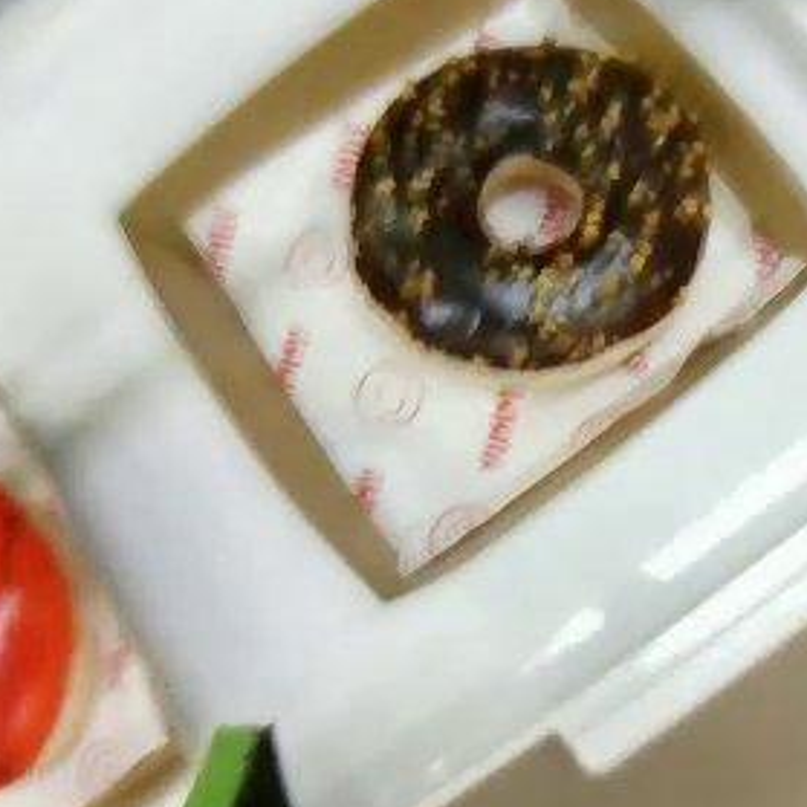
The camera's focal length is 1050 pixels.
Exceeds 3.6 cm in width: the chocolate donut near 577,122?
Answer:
yes
